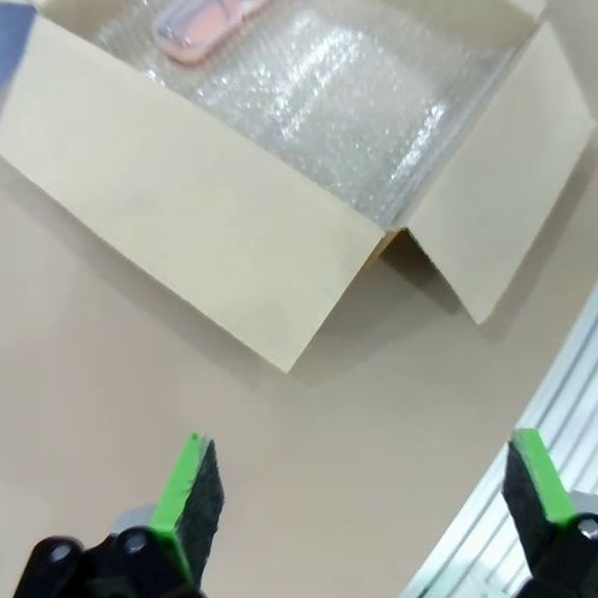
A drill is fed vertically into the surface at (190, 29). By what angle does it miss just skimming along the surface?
78°.

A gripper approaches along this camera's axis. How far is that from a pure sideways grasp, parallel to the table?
80°.

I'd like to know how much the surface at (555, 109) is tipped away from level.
37°.

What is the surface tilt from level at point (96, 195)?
35°.

